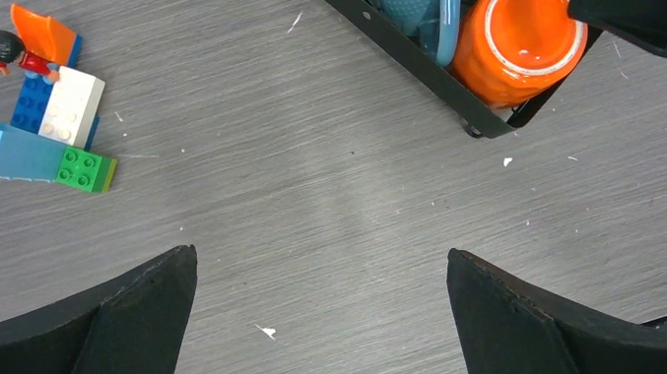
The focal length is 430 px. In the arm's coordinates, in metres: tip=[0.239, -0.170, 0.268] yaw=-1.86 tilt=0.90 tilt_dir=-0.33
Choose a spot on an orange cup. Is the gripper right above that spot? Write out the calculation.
Orange cup: pixel (520, 47)
Going straight down, the gripper lands at: (311, 231)
Offset right in the picture: about 0.145 m
Offset up in the picture: about 0.133 m
Picture right, in the arm's axes = (cos(yaw), sin(yaw)) = (cos(-1.86), sin(-1.86)) = (-0.285, -0.958)
Picture up, in the arm's axes = (-sin(yaw), cos(yaw)) = (0.958, -0.285)
Move = offset right * picture right + offset up * picture up = 0.145 * (-0.285, -0.958) + 0.133 * (0.958, -0.285) = (0.086, -0.177) m
Goal = tip + move = (0.239, -0.170) + (0.086, -0.177) = (0.325, -0.347) m
Length of the move = sqrt(0.086^2 + (-0.177)^2) = 0.197 m
Lined up (within 0.02 m)? 0.197 >= 0.02, so no
